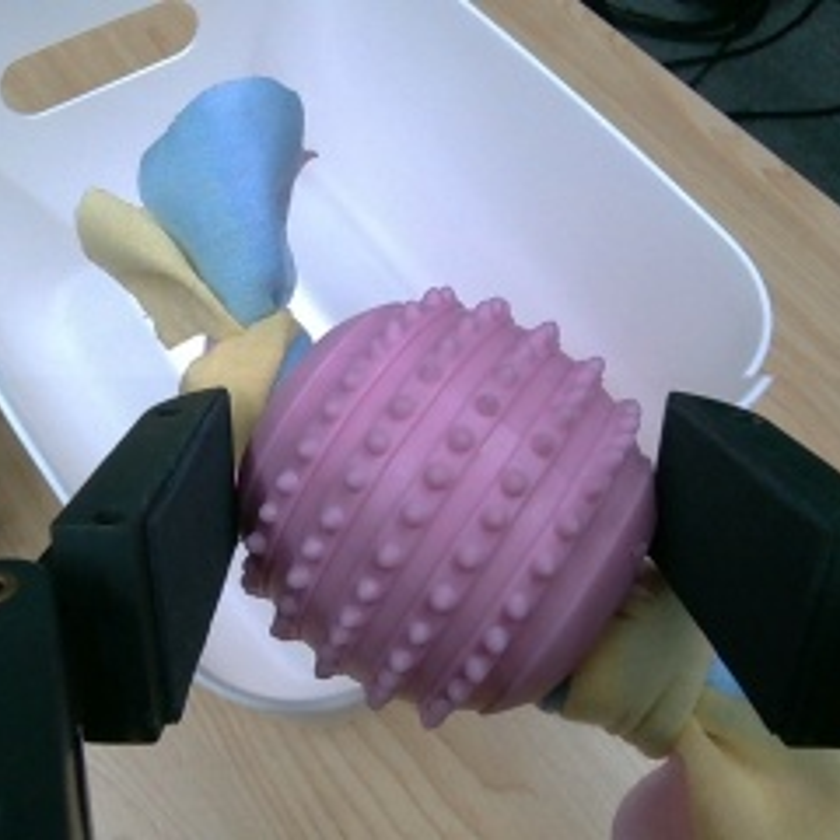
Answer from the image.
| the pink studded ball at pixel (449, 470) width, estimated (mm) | 49 |
